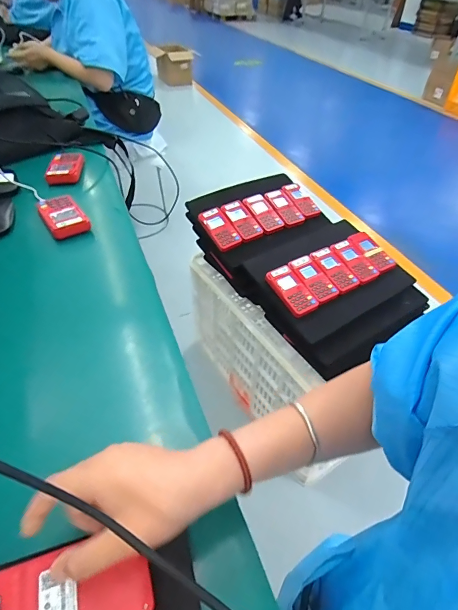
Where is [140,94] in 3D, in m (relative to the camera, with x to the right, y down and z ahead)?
(-0.337, -0.811, 1.422)

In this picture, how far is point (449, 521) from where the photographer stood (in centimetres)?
18.8

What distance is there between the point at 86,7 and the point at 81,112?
1.761ft

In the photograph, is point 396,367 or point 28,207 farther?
point 28,207

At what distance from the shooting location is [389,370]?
0.280m

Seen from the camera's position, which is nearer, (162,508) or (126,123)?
(162,508)

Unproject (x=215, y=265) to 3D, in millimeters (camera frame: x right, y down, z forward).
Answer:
(-35, -109, 1018)

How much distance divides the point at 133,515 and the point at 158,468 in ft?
0.110

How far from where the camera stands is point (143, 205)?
196.0 cm

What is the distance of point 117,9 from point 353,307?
1.190m

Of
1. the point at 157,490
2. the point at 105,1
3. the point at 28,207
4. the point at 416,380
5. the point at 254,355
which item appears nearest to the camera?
the point at 416,380

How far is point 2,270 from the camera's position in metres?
0.574

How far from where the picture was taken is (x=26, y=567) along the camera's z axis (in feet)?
0.899

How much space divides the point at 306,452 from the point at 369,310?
1.887 ft

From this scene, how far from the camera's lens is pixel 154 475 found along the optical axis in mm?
275

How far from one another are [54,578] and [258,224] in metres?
0.797

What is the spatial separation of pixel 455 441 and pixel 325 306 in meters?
0.626

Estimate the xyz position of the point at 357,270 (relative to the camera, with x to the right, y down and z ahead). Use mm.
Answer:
(298, -79, 842)

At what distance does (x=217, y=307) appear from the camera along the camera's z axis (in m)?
1.070

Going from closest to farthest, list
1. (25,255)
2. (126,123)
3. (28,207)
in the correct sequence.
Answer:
(25,255)
(28,207)
(126,123)

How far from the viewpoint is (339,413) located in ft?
1.037

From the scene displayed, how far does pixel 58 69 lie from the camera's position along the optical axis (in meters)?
1.310
